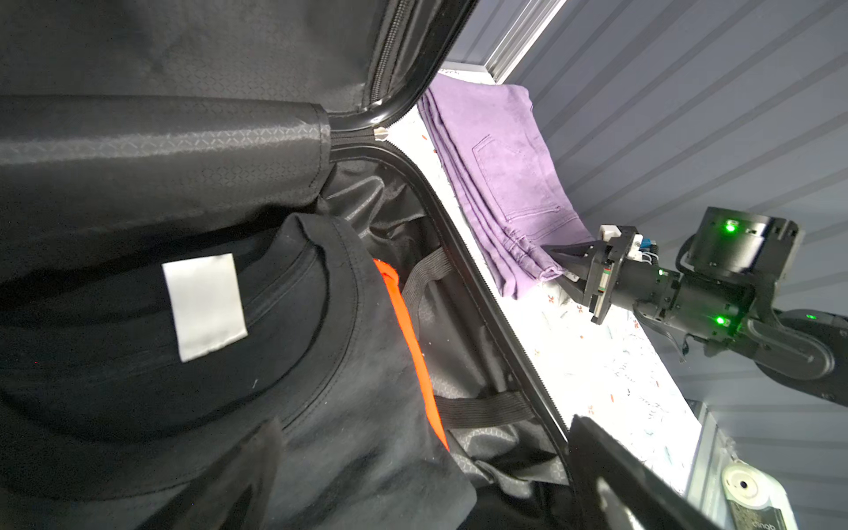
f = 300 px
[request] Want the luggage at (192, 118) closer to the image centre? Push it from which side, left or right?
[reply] left
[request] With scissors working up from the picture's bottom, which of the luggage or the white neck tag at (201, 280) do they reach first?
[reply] the white neck tag
